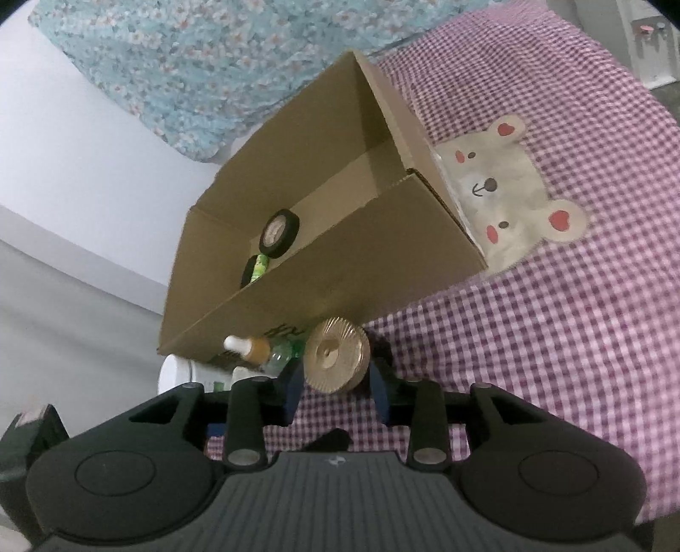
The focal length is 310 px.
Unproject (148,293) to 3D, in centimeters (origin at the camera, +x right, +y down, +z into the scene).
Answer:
(-58.7, 1.1, 87.0)

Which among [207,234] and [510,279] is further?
[207,234]

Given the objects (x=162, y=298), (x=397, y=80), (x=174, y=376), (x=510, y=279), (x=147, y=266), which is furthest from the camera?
(x=162, y=298)

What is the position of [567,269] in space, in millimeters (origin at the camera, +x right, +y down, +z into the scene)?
(139, -12, 155)

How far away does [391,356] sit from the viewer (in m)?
0.220

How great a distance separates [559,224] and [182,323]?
352mm

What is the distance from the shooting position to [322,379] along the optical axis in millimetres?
164

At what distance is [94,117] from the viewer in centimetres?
69.8

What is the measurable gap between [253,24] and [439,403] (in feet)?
3.131

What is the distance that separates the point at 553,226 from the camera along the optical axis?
6.66 inches

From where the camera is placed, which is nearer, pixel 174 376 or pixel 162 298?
pixel 174 376

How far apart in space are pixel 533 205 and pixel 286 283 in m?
0.174

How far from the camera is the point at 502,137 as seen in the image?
0.716ft

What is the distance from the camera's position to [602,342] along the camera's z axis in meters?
0.127

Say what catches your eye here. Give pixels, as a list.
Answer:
- jar (337, 360)

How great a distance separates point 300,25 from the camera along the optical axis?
62.9 cm

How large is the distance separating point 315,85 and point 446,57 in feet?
0.619

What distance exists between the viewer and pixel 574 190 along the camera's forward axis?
163mm
